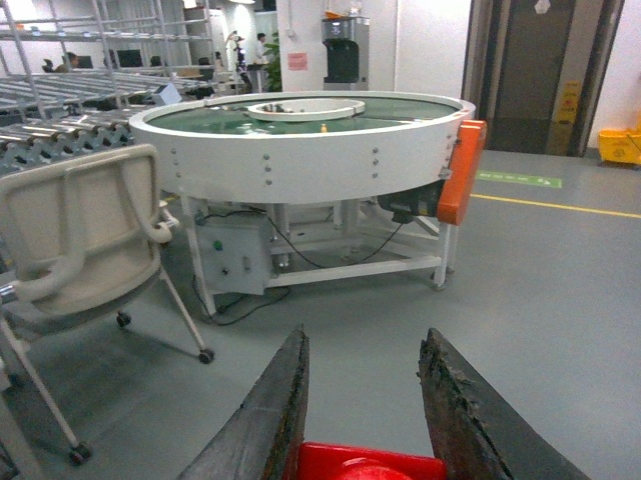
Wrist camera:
Verify: pixel [227, 236] has smaller depth from the camera than the red block @ [366, 465].
no
Need depth of pixel [455, 228] from the camera. I need it in metres.
2.041 m
What margin of depth does pixel [103, 168] have over pixel [247, 442]? I need it in metres.
0.980 m
